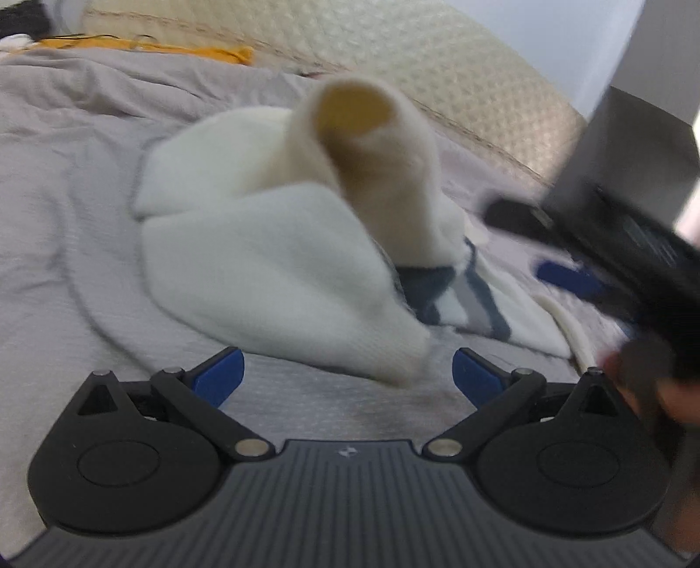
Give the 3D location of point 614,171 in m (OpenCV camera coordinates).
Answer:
(1.282, -0.507, 1.142)

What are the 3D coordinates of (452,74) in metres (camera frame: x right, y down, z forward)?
(0.301, -0.601, 0.805)

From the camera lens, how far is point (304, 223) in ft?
0.608

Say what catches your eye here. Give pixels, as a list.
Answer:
- wrinkled grey bedspread [65, 218]

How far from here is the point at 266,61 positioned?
693mm

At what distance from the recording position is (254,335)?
17.6cm

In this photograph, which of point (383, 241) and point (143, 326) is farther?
point (383, 241)

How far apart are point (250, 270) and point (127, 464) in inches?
5.72

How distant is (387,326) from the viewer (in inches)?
7.95

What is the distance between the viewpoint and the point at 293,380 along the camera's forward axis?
177mm

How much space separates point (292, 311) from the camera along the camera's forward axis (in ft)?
0.601

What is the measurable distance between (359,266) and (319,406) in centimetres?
8.4

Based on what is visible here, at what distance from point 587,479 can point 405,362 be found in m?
0.162

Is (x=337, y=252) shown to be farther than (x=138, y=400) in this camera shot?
Yes

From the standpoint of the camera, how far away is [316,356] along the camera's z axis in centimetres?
18.5

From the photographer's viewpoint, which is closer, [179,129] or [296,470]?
[296,470]

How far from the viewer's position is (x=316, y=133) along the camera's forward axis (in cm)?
17.1

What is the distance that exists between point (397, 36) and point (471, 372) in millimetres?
924
